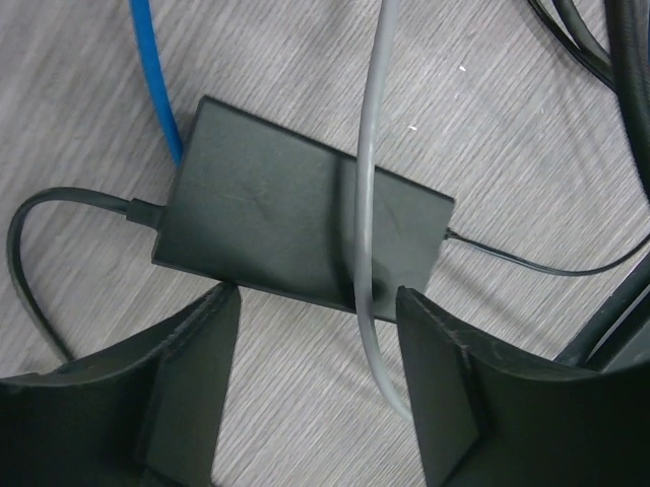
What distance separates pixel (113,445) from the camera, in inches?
2.4 inches
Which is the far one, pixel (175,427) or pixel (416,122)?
pixel (416,122)
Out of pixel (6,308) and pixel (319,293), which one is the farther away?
pixel (6,308)
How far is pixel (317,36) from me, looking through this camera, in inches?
6.4 inches
